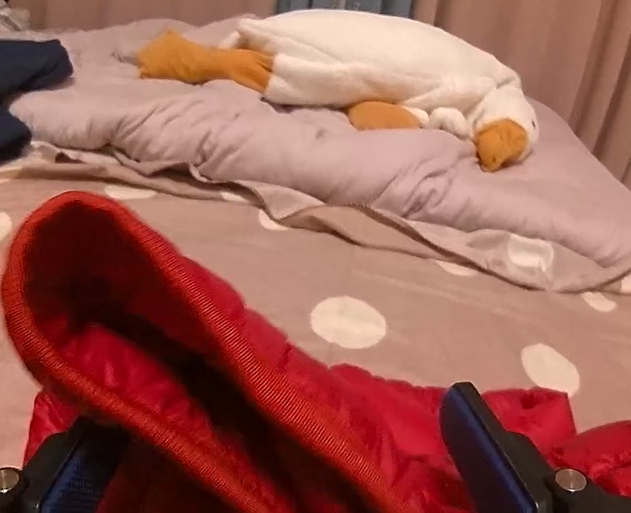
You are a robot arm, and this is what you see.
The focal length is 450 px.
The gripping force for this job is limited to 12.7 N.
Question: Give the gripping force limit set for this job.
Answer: The gripping force limit is 12.7 N.

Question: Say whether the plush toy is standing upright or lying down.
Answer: The plush toy is lying down.

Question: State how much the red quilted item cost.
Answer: Can't tell from the photo.

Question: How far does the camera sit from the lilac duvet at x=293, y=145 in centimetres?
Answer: About 52 cm

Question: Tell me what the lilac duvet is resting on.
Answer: The lilac duvet is on top of a spotted bed covering.

